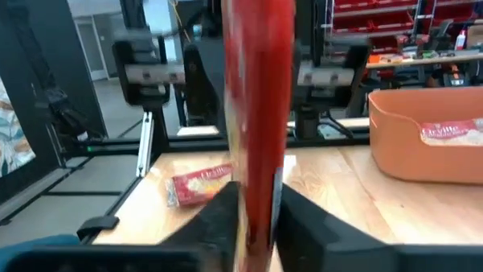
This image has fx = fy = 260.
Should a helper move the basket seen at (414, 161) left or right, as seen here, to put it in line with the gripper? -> Left
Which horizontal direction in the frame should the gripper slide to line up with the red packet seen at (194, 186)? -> Left
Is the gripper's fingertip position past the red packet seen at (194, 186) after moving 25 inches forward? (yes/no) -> Yes
